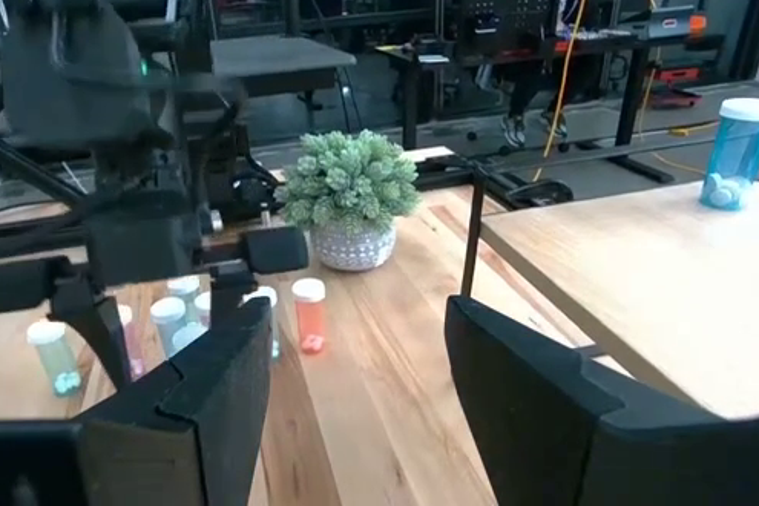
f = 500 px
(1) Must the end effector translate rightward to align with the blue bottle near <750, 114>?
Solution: Yes.
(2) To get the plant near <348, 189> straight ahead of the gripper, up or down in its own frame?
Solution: down
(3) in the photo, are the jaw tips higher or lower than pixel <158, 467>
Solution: Higher.
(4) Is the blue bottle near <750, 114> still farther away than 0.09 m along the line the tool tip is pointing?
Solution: Yes.
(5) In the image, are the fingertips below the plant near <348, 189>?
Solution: Yes.
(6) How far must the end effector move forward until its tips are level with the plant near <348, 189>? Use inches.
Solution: 14.4
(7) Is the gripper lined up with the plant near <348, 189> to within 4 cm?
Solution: No.
